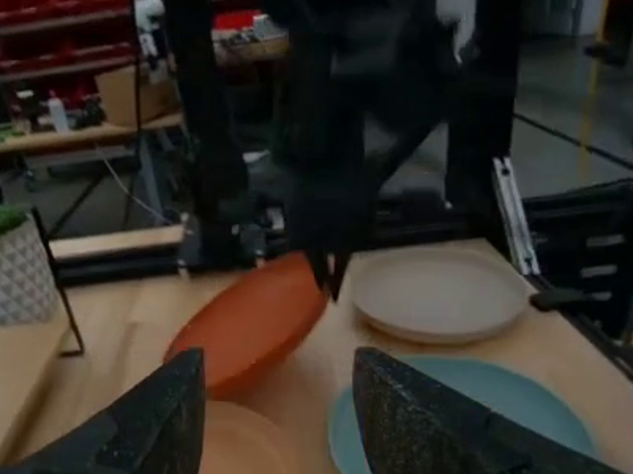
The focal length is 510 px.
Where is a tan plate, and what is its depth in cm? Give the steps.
Position in the image: (436, 296)
Edge pixels: (354, 296), (526, 296)
Size in the image = 526 - 354 = 172 px
Actual size: about 19.1 cm
Depth = focal length * actual size / size in the image = 510 * 19.1 / 172 = 56.6 cm
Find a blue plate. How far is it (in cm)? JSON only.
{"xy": [488, 383], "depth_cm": 45.0}
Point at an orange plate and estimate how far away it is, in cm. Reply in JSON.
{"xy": [258, 319], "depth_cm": 50.9}
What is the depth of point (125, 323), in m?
0.647
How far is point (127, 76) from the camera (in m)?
2.693
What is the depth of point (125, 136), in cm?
282.9
